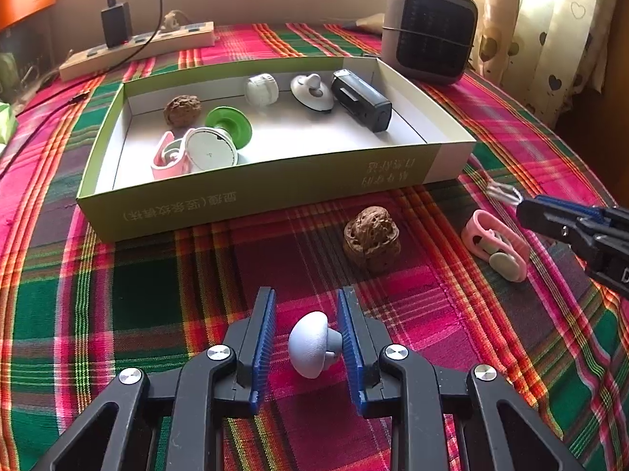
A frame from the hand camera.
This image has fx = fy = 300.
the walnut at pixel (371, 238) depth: 127mm
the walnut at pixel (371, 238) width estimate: 28mm
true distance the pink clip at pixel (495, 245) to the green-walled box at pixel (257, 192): 134mm
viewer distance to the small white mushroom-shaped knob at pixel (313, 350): 94mm
